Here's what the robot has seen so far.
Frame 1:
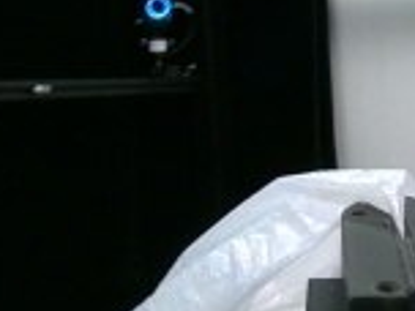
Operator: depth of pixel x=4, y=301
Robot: 1.36 m
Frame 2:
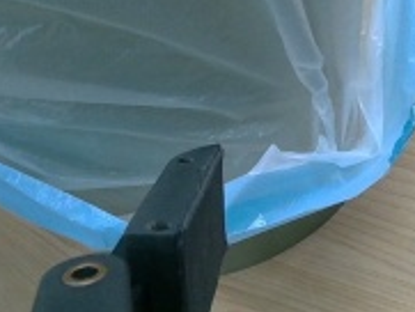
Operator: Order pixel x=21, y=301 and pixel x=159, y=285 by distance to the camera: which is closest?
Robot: Pixel x=159, y=285
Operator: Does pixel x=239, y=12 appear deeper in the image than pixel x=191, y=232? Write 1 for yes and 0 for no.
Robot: 1
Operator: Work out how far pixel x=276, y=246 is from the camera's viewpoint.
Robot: 0.22 m
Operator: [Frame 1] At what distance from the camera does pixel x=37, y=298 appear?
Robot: 1.41 m
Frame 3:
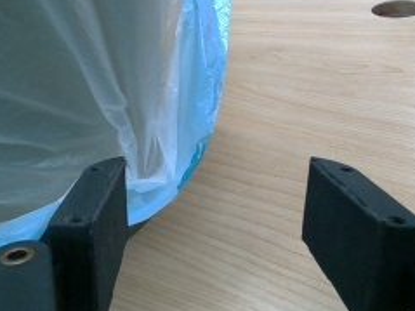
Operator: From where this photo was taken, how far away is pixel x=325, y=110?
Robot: 0.28 m
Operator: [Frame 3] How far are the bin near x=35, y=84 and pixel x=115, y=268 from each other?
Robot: 0.08 m
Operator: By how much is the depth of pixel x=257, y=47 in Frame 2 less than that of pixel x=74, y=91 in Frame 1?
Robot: 1.25 m
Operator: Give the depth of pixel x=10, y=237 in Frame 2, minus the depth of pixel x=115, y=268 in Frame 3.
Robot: 0.22 m
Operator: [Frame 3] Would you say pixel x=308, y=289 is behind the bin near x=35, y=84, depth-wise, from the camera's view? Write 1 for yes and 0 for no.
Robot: 1
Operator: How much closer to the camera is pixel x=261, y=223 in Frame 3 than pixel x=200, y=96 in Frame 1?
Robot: 1.47 m
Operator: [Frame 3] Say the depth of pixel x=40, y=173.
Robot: 0.15 m
